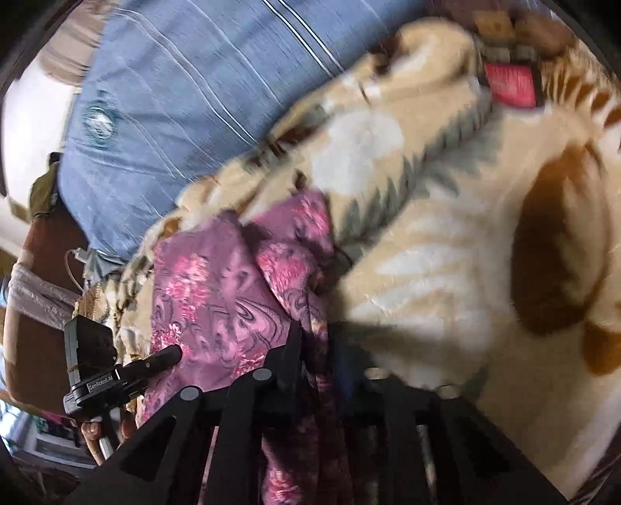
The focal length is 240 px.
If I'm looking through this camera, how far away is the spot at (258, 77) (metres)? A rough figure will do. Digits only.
0.23

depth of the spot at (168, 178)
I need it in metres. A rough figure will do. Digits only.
0.37

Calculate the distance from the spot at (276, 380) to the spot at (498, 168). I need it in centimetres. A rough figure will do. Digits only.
17

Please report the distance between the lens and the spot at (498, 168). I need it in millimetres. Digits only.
108

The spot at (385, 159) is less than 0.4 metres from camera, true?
yes

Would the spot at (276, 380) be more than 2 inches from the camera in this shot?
yes

